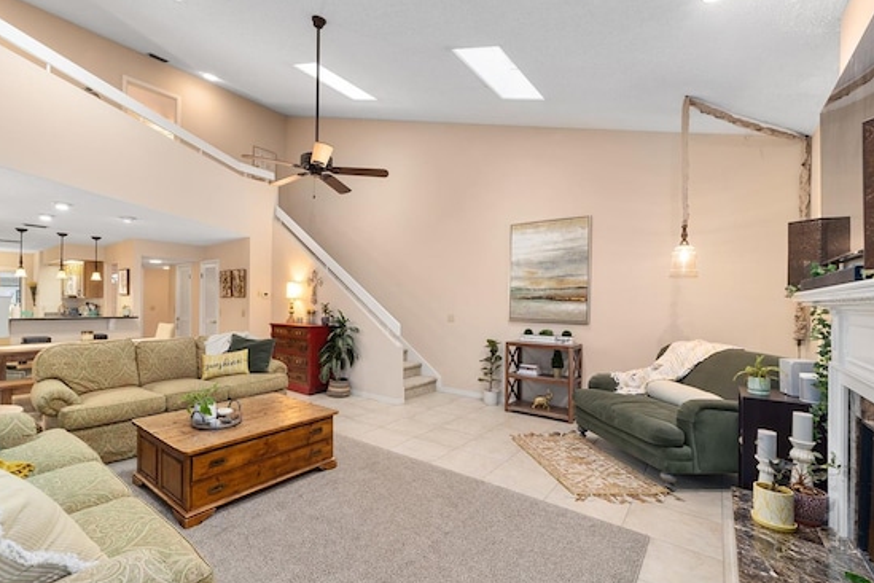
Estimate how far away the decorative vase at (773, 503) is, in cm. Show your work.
Edge pixels: (774, 484), (774, 532)
Physical span ≈ 23.9 cm
Span in pixels = 532 - 484 = 48 px
Focal length ≈ 420 px
Distance from the camera = focal length * physical span / span in pixels = 420 * 23.9 / 48 = 209.1 cm
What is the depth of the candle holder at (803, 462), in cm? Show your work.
Edge pixels: (795, 437), (793, 486)
Physical span ≈ 26.2 cm
Span in pixels = sqrt((795 - 793)^2 + (486 - 437)^2) = 49 px
Distance from the camera = focal length * physical span / span in pixels = 420 * 26.2 / 49 = 224.6 cm
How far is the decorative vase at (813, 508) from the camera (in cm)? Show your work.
Edge pixels: (811, 489), (811, 527)
Physical span ≈ 19.3 cm
Span in pixels = 527 - 489 = 38 px
Distance from the camera = focal length * physical span / span in pixels = 420 * 19.3 / 38 = 213.3 cm
